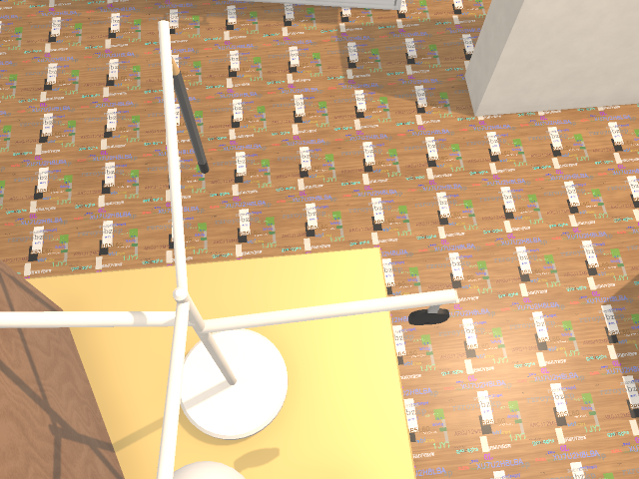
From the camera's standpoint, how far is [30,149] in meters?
1.675

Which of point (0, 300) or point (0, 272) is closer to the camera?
point (0, 300)

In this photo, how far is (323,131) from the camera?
5.627ft

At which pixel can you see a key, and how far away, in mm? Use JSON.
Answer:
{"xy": [428, 316], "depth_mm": 429}

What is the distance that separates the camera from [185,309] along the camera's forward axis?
13.62 inches

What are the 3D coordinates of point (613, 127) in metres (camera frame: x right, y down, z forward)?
(0.834, -0.319, 1.738)

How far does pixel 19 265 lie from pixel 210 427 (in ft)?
3.854

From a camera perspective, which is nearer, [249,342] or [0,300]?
[0,300]

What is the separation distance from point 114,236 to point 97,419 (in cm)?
107.8

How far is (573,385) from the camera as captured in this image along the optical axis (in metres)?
1.444

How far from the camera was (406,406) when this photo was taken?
4.650 ft

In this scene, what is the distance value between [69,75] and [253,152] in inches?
23.59

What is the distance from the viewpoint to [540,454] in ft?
4.529

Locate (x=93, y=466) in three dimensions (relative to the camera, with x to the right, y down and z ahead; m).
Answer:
(-0.180, 0.181, 0.488)

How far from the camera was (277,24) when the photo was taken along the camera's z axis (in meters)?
1.866

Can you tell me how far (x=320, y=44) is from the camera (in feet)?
6.031

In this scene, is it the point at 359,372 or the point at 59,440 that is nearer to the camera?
the point at 59,440

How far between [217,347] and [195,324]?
0.076 m
